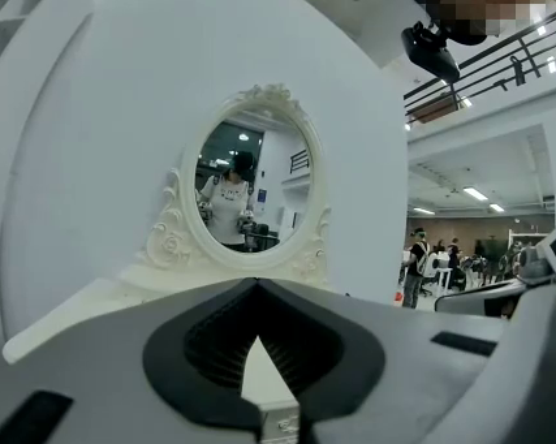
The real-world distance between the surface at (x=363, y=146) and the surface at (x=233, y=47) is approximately seven hundred sixty-five millimetres.
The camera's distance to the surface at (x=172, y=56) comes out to five hundred thirty-eight millimetres.
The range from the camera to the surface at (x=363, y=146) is eight hundred ninety-six millimetres.
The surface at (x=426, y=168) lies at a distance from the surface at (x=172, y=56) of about four thousand four hundred seventy-six millimetres.
